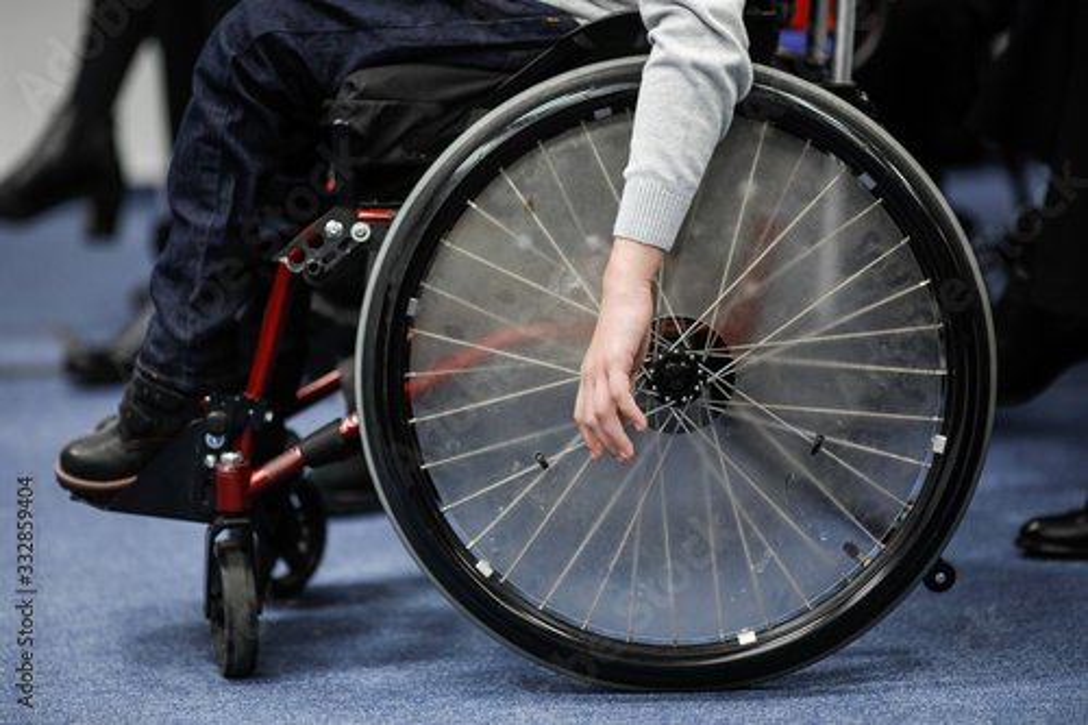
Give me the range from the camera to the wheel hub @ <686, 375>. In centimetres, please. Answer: ~192.1 cm.
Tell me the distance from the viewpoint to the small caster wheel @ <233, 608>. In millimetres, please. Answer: ~2028 mm.
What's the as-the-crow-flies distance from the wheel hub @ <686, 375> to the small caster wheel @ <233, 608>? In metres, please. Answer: ~0.497 m.
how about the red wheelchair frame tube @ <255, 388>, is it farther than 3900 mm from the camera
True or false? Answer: False.
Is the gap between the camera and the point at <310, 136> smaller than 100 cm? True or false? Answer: False.
